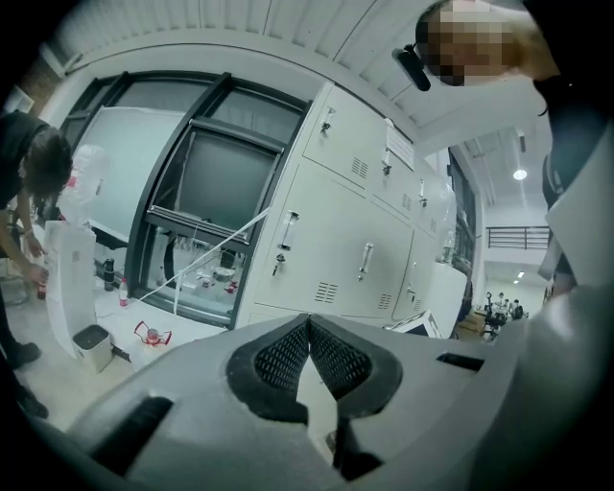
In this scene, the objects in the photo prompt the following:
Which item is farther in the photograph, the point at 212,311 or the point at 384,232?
the point at 212,311

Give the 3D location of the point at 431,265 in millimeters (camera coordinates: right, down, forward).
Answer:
(709, 123, 672)

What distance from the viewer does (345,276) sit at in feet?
1.53

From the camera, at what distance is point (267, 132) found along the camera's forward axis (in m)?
1.14

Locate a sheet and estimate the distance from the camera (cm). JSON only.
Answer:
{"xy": [399, 145], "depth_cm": 56.8}

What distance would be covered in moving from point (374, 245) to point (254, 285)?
0.43 meters

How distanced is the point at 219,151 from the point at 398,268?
4.979ft

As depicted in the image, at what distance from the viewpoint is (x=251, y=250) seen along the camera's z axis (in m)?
1.00

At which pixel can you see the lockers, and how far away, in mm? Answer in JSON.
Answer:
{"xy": [326, 250], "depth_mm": 438}

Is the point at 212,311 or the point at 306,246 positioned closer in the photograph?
the point at 306,246

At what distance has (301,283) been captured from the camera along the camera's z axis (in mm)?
415

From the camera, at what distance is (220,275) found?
4.084ft

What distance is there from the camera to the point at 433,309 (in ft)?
2.13

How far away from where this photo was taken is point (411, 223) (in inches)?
23.09

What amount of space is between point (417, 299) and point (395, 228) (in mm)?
433

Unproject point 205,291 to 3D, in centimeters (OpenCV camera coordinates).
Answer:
(-96.3, 45.4, 118.9)

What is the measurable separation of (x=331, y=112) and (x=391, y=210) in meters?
0.46

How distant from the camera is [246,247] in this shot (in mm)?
994

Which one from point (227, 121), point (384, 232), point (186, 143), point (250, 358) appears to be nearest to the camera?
point (250, 358)
